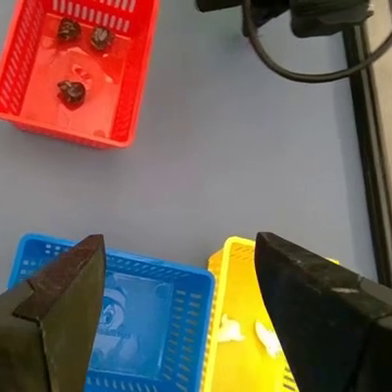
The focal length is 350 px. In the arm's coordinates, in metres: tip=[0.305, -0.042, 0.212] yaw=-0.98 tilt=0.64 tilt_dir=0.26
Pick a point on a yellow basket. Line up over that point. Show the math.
Yellow basket: pixel (241, 308)
Going straight down, the gripper lands at: (100, 272)
Gap right in the image ≈ 0.136 m
Gap up in the image ≈ -0.034 m
Image right, in the arm's axes = (cos(yaw), sin(yaw)) = (cos(-0.98), sin(-0.98)) = (0.557, -0.830)
Image up, in the arm's axes = (-sin(yaw), cos(yaw)) = (0.830, 0.557)
Move = gap right × image right + gap up × image up = 0.136 × (0.557, -0.830) + (-0.034) × (0.830, 0.557) = (0.048, -0.132) m
New position = tip + move = (0.305, -0.042) + (0.048, -0.132) = (0.353, -0.174) m
Length of the move = √(0.048² + (-0.132)²) = 0.140 m
Lined up before the move (within 0.02 m)? 0.140 ≥ 0.02, so no
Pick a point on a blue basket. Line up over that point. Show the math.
Blue basket: pixel (126, 316)
Going straight down, the gripper lands at: (100, 272)
Gap right in the image ≈ 0.024 m
Gap up in the image ≈ -0.038 m
Image right, in the arm's axes = (cos(yaw), sin(yaw)) = (cos(-0.98), sin(-0.98)) = (0.557, -0.830)
Image up, in the arm's axes = (-sin(yaw), cos(yaw)) = (0.830, 0.557)
Move = gap right × image right + gap up × image up = 0.024 × (0.557, -0.830) + (-0.038) × (0.830, 0.557) = (-0.018, -0.041) m
New position = tip + move = (0.305, -0.042) + (-0.018, -0.041) = (0.287, -0.083) m
Length of the move = √((-0.018)² + (-0.041)²) = 0.045 m
Lined up before the move (within 0.02 m)? 0.045 ≥ 0.02, so no
